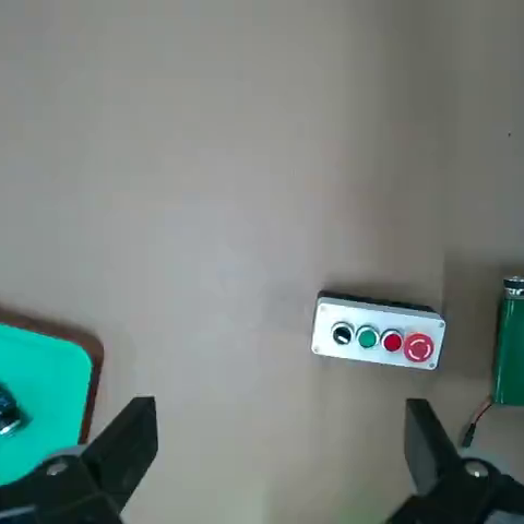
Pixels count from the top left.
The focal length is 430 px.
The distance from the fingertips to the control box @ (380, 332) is 16.3in.
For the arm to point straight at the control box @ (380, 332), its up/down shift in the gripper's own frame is 3.3in down.
